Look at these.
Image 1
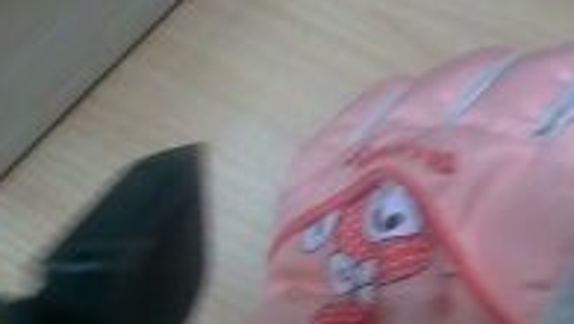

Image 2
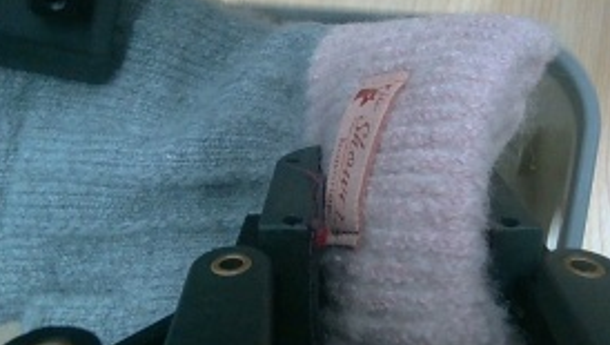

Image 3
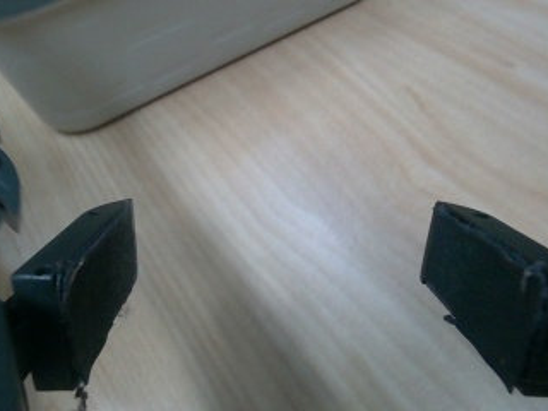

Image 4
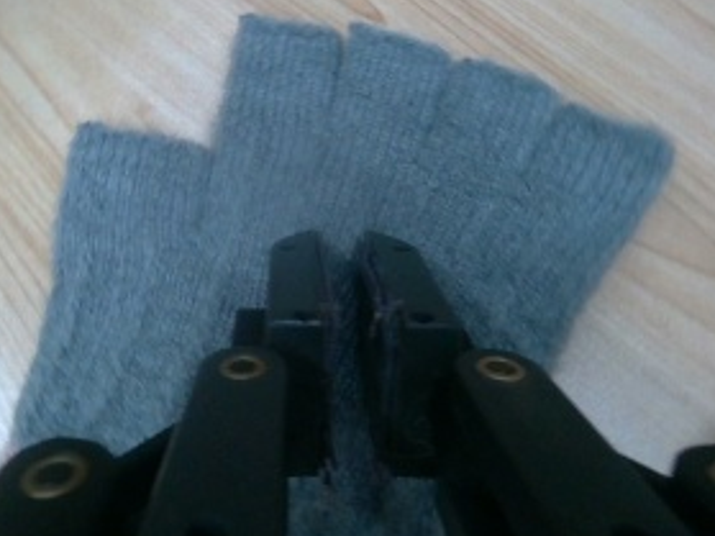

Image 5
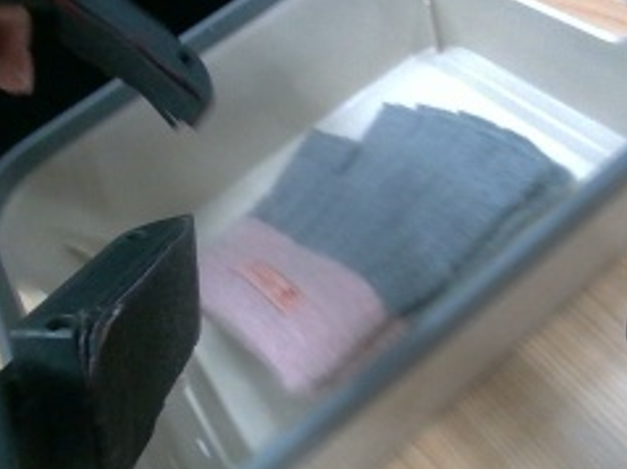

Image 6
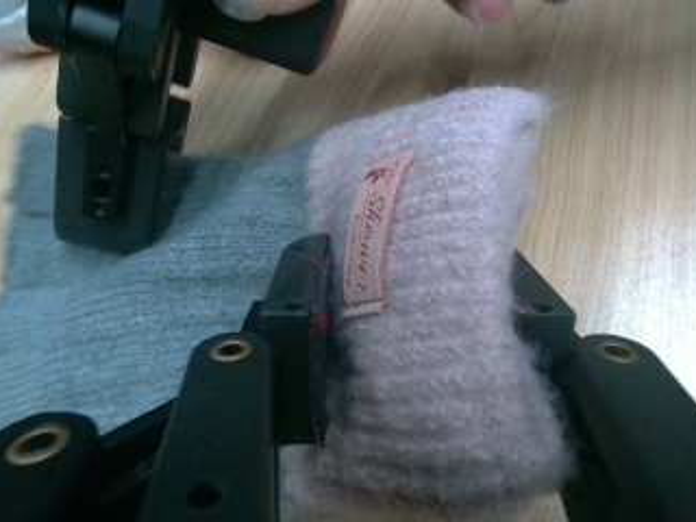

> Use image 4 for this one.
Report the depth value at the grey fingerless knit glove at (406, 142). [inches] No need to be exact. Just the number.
4
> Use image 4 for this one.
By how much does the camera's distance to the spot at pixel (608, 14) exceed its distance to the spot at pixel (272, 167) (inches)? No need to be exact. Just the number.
2
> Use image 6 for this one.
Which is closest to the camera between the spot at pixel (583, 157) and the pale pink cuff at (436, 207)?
pale pink cuff at (436, 207)
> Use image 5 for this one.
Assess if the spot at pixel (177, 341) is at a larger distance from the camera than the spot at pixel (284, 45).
no
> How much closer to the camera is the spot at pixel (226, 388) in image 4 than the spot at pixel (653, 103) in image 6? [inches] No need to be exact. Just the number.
3
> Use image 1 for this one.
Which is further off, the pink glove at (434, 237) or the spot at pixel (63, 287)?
pink glove at (434, 237)
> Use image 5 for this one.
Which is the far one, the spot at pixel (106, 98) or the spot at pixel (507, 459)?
spot at pixel (106, 98)
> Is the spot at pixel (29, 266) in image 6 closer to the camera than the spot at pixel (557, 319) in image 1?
no
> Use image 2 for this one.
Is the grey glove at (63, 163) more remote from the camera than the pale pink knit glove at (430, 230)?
yes
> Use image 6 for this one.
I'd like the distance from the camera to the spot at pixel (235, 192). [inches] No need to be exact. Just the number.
6
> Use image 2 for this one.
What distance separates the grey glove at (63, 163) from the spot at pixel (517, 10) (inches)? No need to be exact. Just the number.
9
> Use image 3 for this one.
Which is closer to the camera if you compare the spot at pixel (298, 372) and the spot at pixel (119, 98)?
spot at pixel (298, 372)
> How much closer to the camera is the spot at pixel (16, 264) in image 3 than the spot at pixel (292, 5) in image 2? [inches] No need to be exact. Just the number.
5
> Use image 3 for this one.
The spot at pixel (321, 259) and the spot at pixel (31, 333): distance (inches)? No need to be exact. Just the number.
5
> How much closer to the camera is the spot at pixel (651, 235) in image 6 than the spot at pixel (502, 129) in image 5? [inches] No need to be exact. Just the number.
6
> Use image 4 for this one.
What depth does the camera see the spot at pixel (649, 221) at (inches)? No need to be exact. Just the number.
5
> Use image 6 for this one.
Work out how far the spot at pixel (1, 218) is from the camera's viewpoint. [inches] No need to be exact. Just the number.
7
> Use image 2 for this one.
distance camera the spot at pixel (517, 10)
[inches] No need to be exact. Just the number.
10
